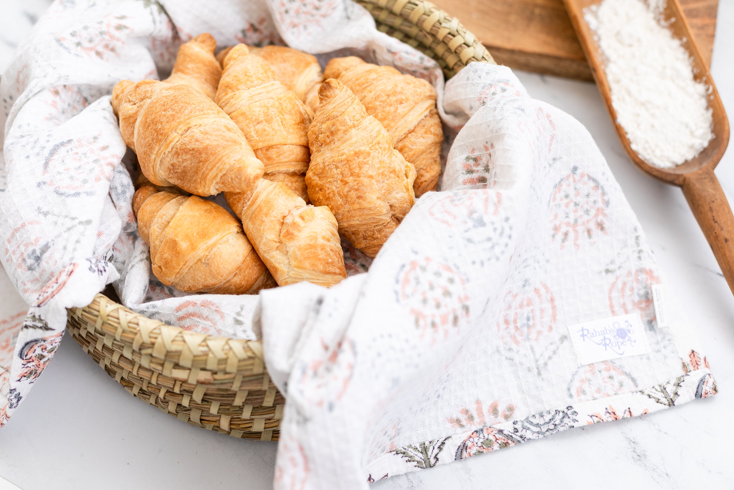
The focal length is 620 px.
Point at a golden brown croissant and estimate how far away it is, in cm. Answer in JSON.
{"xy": [357, 170], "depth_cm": 37.3}
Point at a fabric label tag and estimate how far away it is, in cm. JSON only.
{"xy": [609, 338], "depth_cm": 39.4}
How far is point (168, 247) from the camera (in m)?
0.355
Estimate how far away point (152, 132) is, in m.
0.367
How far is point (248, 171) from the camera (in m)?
0.356
